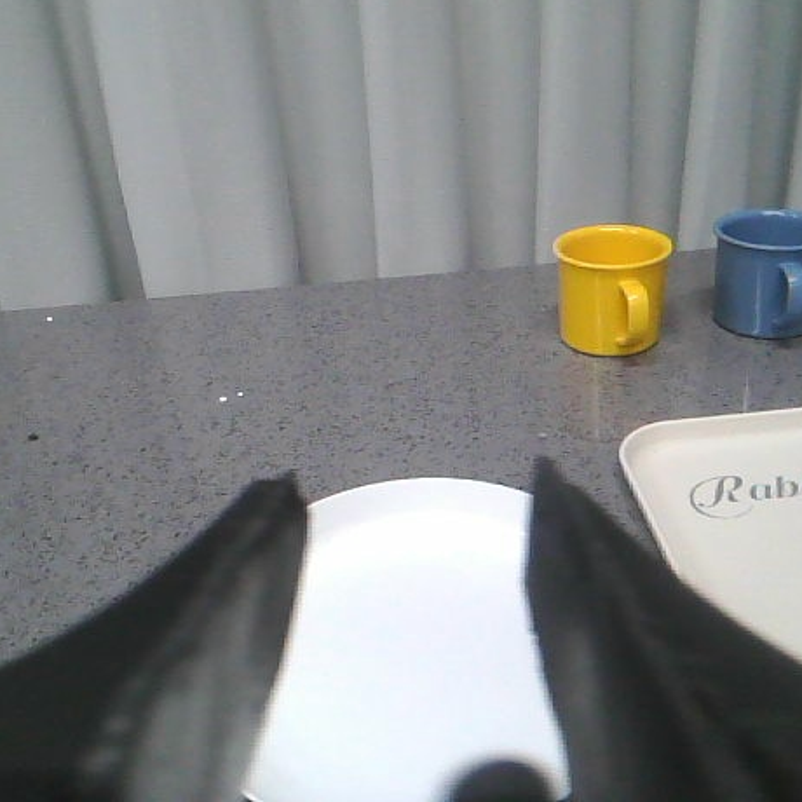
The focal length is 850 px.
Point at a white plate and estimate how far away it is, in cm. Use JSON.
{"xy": [410, 680], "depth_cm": 34.6}
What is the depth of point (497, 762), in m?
0.311
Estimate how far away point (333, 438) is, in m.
0.513
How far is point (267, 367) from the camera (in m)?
0.602
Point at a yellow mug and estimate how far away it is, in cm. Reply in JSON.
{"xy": [623, 314], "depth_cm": 55.9}
